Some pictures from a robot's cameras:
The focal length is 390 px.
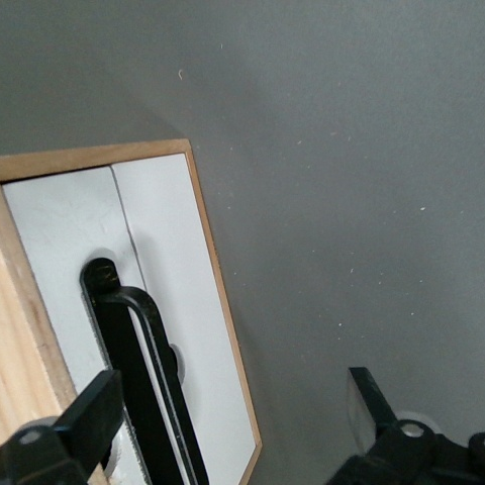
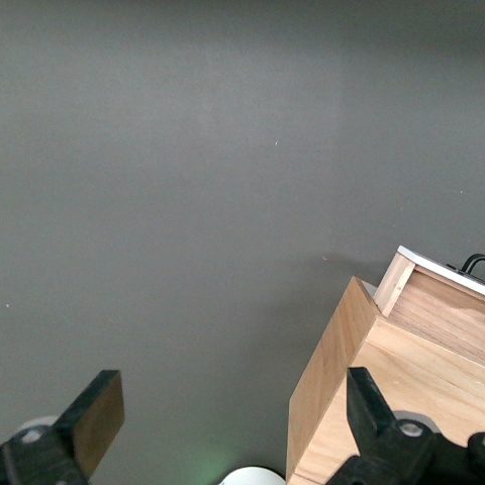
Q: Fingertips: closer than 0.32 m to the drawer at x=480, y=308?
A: No
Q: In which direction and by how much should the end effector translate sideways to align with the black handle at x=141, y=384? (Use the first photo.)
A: Best guess: 0.067 m left.
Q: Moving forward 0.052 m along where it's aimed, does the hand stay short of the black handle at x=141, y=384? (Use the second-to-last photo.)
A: Yes
